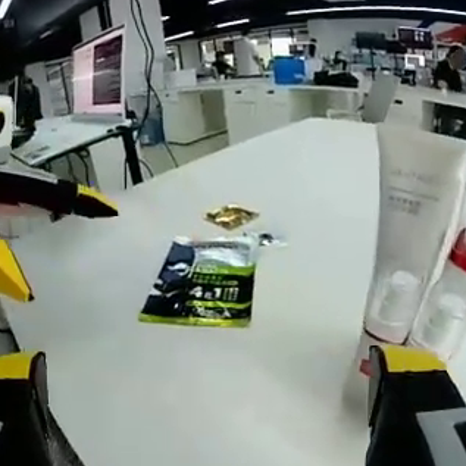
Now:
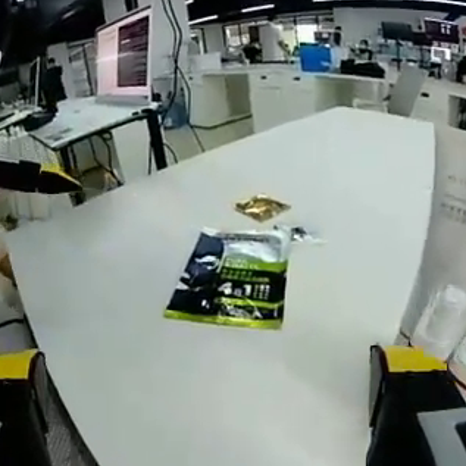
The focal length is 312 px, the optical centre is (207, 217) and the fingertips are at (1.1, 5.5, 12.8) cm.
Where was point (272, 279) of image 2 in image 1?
[241, 282]
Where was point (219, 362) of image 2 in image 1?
[194, 362]
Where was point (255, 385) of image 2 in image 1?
[227, 381]
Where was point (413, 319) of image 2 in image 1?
[369, 306]
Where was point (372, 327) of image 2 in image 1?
[339, 320]
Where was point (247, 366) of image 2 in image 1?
[219, 363]
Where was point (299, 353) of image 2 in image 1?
[269, 350]
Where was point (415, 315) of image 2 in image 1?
[371, 302]
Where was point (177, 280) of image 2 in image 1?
[150, 286]
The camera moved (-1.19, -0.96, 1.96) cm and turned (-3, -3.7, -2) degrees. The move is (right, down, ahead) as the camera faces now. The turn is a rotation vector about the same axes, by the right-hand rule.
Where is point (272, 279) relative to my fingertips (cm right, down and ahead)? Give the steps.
Same point in image 1: (241, 282)
Lens distortion: too large to triangulate
Estimated depth ≈ 32.6 cm
Right of the camera ≈ 7.0 cm
Down from the camera ≈ 6.8 cm
From the fingertips = (right, down, depth) − fingertips = (7.0, 6.8, 32.6) − (1.1, 5.5, 12.8) = (5.9, 1.3, 19.8) cm
Between the fingers? no
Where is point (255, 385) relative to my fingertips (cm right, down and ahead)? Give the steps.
Same point in image 1: (227, 381)
Lens distortion: too large to triangulate
Estimated depth ≈ 22.0 cm
Right of the camera ≈ 3.8 cm
Down from the camera ≈ 13.5 cm
From the fingertips = (right, down, depth) − fingertips = (3.8, 13.5, 22.0) − (1.1, 5.5, 12.8) = (2.7, 8.0, 9.2) cm
Between the fingers? no
